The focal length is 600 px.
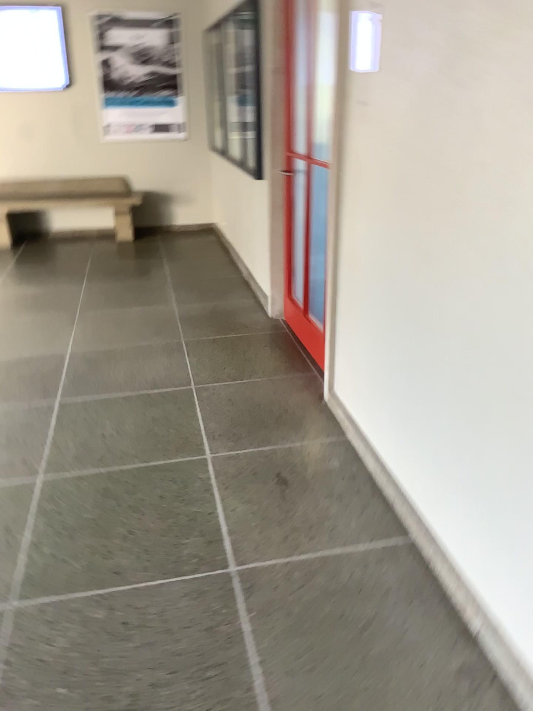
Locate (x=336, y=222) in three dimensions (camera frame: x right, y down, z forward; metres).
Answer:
(0.30, -0.58, 2.63)

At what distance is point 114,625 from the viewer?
5.79 feet

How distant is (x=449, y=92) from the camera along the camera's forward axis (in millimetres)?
1657

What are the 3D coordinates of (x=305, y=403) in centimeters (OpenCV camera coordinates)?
(19, 25, 302)

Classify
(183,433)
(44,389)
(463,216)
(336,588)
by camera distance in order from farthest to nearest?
(44,389) > (183,433) > (336,588) > (463,216)

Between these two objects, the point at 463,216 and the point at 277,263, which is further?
the point at 277,263

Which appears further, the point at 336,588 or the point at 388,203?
the point at 388,203

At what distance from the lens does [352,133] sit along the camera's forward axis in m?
2.44

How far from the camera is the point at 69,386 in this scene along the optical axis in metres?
3.19

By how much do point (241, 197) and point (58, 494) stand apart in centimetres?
319

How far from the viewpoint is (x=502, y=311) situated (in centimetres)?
149

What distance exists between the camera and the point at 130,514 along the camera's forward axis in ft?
7.31

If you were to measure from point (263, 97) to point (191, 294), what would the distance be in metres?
1.53

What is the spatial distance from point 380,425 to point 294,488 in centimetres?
43

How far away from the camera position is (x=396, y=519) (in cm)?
219

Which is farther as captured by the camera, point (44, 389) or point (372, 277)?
point (44, 389)

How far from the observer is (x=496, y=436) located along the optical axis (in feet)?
5.15

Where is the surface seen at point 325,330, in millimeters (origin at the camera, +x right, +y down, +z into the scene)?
(281, -112, 2941)

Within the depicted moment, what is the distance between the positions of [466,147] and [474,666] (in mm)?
1410

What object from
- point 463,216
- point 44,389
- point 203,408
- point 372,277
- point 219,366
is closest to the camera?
point 463,216

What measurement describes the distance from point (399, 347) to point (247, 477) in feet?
2.70

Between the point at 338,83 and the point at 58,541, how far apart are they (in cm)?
206

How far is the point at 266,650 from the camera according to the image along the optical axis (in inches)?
66.1
